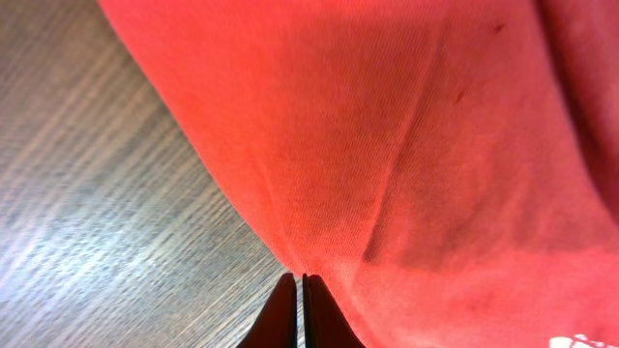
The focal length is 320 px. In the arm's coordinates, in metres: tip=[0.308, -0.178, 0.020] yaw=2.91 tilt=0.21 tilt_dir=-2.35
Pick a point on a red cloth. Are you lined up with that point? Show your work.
Red cloth: at (398, 122)
Going straight down, the gripper lands at: (298, 244)
Error right in the image ≈ 0.036 m
Error up in the image ≈ 0.048 m
Image right, in the arm's axes = (cos(yaw), sin(yaw)) = (cos(2.91), sin(2.91)) = (-0.973, 0.230)
Image up, in the arm's axes = (-sin(yaw), cos(yaw)) = (-0.230, -0.973)
Move = error right × image right + error up × image up = 0.036 × (-0.973, 0.230) + 0.048 × (-0.230, -0.973) = (-0.046, -0.038) m
New position = tip + move = (0.308, -0.178) + (-0.046, -0.038) = (0.262, -0.216) m
Distance to move = √((-0.046)² + (-0.038)²) = 0.060 m
Lined up (within 0.02 m)? 0.060 ≥ 0.02, so no
